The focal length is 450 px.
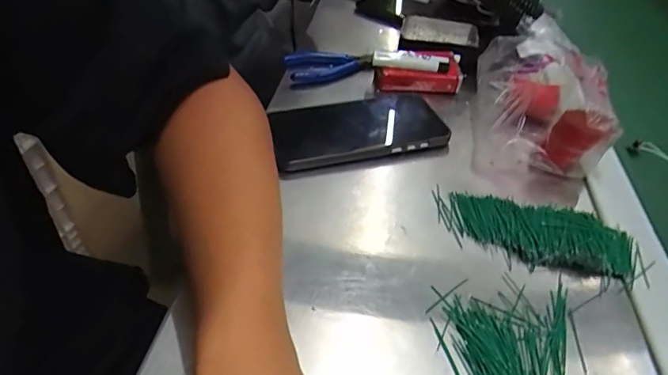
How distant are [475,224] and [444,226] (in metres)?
0.024

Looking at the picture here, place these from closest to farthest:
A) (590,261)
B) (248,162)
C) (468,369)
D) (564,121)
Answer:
(468,369)
(248,162)
(590,261)
(564,121)

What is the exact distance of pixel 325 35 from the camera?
0.719m

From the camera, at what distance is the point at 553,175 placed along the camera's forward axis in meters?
0.400

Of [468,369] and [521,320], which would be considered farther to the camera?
[521,320]

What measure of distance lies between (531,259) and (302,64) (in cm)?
33.2

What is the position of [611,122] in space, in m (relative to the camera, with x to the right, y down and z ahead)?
(0.221, -0.052, 0.357)

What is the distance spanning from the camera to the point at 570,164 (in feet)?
1.305

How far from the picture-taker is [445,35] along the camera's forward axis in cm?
59.5

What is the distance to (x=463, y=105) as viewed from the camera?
47.5 cm

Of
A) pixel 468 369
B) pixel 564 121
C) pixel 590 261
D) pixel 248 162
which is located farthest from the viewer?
pixel 564 121

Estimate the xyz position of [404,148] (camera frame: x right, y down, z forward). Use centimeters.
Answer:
(6.3, -3.5, 40.2)

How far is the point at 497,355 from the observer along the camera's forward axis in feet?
0.873

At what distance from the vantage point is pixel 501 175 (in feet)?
1.363

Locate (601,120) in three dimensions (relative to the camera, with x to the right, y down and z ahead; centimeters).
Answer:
(21.6, -5.4, 36.1)

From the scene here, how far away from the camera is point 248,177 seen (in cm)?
27.3

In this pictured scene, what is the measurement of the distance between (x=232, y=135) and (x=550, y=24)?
369 mm

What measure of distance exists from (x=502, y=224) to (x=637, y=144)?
190 mm

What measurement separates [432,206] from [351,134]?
0.101m

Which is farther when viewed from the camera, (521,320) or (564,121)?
(564,121)

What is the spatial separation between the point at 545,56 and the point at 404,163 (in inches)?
6.21

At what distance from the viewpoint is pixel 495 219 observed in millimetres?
350
